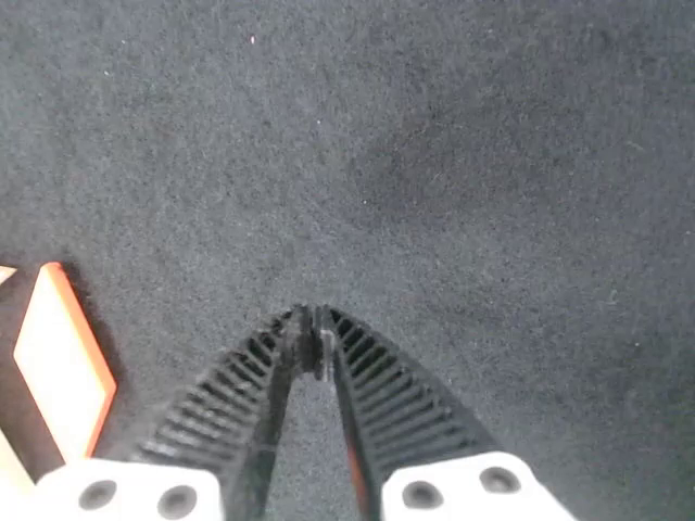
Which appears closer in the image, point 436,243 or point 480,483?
point 480,483

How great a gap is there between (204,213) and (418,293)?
2.96 inches

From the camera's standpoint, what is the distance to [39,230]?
17.0 centimetres

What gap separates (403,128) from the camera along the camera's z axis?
0.15 m

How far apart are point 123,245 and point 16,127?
0.171ft

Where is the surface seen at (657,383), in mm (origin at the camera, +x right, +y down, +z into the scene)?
(101, 42, 158)

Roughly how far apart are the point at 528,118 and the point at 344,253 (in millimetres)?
69

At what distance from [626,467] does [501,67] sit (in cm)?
13.6

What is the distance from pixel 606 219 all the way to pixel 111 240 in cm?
16.0

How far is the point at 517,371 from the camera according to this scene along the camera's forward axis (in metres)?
0.16

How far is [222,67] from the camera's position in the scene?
154 millimetres

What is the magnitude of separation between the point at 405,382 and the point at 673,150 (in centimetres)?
11.3

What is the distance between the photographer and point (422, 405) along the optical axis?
0.302 feet

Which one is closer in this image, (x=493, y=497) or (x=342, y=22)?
(x=493, y=497)

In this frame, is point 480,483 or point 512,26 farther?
point 512,26

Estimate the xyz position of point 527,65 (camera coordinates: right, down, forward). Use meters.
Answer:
(0.055, -0.055, 0.146)

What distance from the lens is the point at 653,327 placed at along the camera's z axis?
155 mm

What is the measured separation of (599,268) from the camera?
154mm

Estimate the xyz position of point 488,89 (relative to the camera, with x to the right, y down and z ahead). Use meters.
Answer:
(0.044, -0.049, 0.148)

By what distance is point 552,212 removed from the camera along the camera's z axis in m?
0.15

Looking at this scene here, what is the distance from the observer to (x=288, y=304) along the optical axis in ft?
0.54
